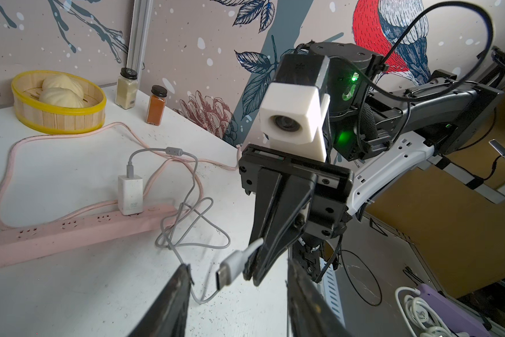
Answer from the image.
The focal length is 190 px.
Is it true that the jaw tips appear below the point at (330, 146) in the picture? Yes
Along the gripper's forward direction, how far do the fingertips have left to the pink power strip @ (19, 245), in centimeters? Roughly 10.5 centimeters
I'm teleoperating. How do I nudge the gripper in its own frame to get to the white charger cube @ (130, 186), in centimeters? Left by 17.3 centimeters, down by 9.3 centimeters, forward by 20.6 centimeters
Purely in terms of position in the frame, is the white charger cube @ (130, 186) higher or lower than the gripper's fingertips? Higher
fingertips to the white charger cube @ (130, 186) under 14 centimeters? No
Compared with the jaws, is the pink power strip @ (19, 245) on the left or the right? Left
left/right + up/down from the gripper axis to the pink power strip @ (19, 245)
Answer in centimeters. Left by 26.5 centimeters, down by 10.6 centimeters
